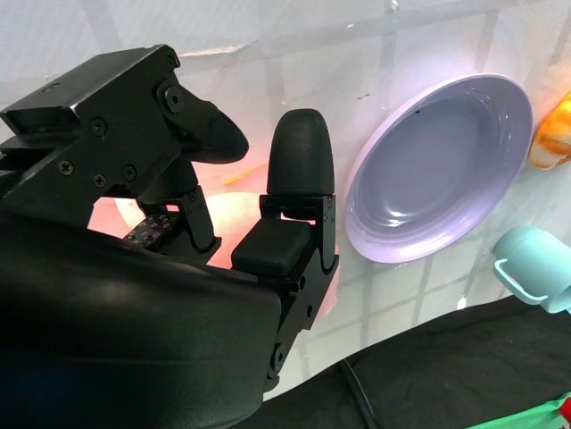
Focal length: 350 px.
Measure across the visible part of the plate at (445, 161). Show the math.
Actual size ≈ 18.8 cm
Edges: (354, 249), (518, 84)
Size in pixels = sqrt((518 - 354)^2 + (249 - 84)^2) = 233 px
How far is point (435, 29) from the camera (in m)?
0.264
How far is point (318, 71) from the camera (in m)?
0.249
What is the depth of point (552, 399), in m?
0.808
